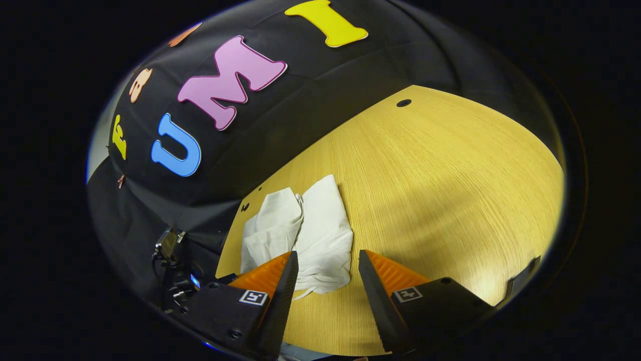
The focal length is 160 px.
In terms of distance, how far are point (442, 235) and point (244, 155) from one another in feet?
2.458

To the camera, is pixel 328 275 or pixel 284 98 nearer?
pixel 328 275

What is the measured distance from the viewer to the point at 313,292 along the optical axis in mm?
207

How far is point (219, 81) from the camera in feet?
1.279

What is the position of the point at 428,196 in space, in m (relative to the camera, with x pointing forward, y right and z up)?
(0.203, 0.161, -0.021)

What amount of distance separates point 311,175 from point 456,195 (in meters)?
0.395

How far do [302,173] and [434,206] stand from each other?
1.403 feet

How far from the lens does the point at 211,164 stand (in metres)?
0.657

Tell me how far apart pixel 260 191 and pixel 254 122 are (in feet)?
1.188

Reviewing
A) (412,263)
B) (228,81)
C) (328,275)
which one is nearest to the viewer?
(412,263)

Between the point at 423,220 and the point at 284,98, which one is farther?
the point at 284,98

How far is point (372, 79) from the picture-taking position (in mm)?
463

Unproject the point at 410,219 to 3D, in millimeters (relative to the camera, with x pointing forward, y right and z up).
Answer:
(201, 128, -57)

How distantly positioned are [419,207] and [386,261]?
0.443ft

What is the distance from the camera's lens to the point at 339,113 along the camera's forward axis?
1.871 feet

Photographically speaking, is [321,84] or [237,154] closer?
[321,84]

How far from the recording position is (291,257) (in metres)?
0.125

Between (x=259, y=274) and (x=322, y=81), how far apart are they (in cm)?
62.0

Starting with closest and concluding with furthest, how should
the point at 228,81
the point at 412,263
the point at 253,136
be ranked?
the point at 412,263, the point at 228,81, the point at 253,136

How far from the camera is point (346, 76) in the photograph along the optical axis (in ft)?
1.491

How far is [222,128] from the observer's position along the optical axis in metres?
0.538

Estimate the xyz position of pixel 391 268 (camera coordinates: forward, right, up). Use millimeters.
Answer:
(98, 53, -72)

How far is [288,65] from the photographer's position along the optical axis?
0.404 m
